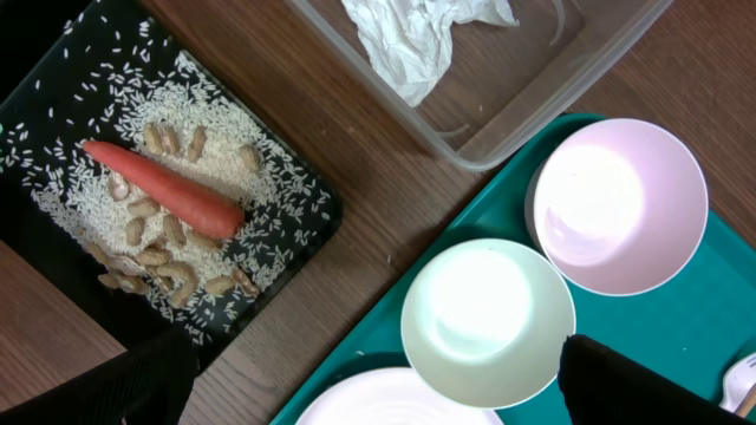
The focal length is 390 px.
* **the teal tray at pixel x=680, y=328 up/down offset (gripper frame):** down 5.8 inches
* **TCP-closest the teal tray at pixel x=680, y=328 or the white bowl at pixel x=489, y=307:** the white bowl
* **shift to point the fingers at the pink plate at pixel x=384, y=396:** right 0.2 inches / down 7.6 inches
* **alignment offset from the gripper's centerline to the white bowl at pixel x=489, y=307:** right 3.4 inches / down 4.9 inches
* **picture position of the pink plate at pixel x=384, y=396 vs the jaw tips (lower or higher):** lower
